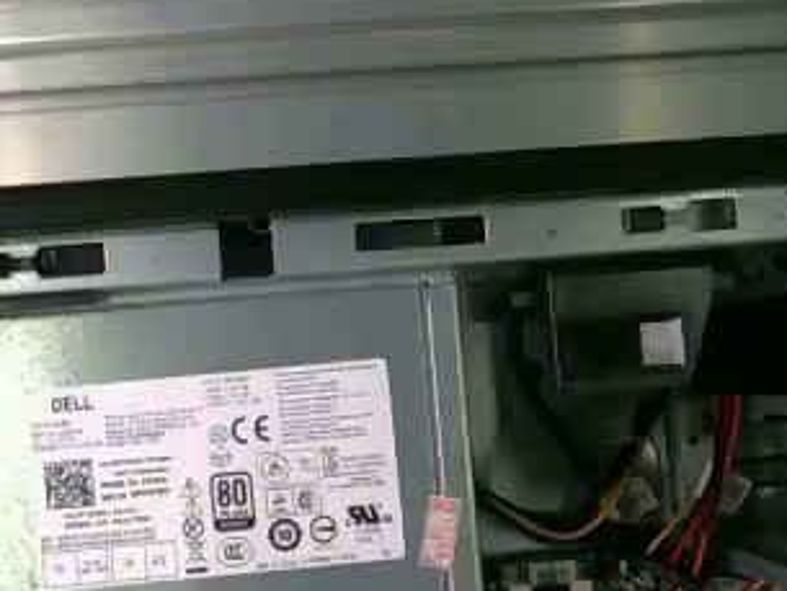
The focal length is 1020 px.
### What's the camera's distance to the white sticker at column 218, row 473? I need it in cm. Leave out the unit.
21.5

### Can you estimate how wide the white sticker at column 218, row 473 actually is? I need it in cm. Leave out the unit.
4.2

